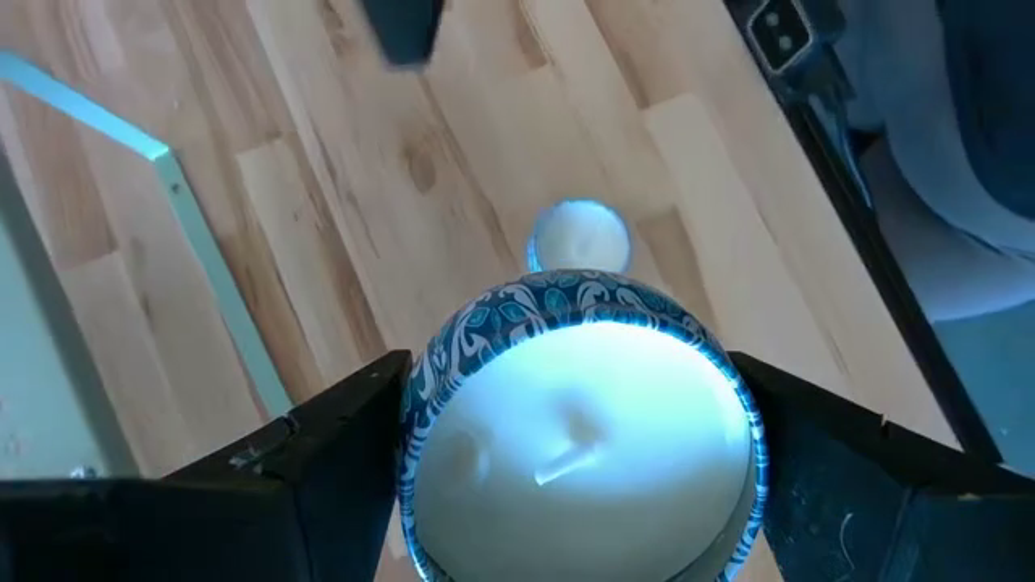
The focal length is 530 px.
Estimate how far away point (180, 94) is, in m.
0.35
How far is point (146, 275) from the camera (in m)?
0.33
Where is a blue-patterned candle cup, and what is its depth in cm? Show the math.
Pixel: (584, 459)
Endpoints: (401, 425), (760, 425)
Apparent span = 760 − 401 = 359 px
True span ≈ 5.8 cm
Depth = focal length × true span / apparent span = 530 × 5.8 / 359 = 8.6 cm
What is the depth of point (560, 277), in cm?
8.5
